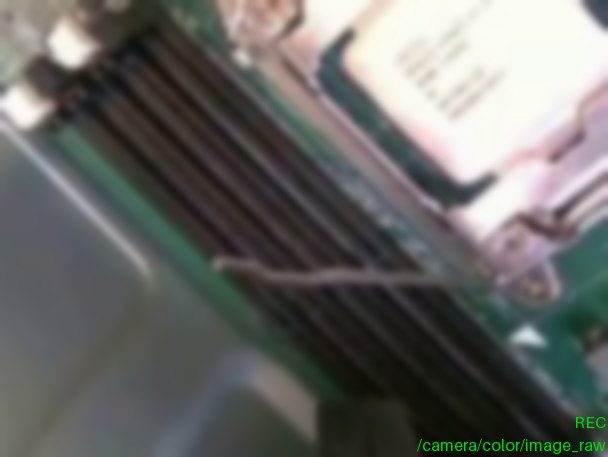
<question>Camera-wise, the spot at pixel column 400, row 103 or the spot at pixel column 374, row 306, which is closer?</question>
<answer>the spot at pixel column 400, row 103</answer>
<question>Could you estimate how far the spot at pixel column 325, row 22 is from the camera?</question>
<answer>around 18.2 centimetres</answer>
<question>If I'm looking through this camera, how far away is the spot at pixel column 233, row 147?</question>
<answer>around 20.4 centimetres</answer>
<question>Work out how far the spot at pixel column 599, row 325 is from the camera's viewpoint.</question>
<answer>around 20.3 centimetres</answer>
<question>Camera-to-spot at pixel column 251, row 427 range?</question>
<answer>around 22.2 centimetres</answer>
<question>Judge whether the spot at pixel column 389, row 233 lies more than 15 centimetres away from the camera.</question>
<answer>yes</answer>
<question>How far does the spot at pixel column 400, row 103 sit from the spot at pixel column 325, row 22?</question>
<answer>around 2.2 centimetres</answer>
